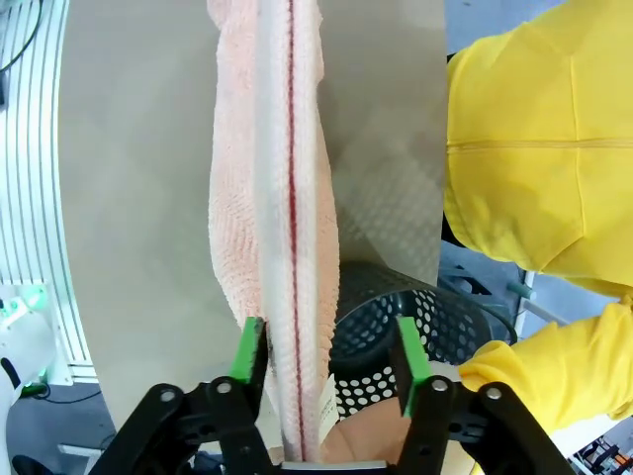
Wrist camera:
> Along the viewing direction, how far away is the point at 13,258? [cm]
54.4 cm
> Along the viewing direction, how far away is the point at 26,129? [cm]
50.1 cm
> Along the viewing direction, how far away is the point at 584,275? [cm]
36.9 cm
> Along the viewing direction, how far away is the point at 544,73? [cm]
34.0 cm
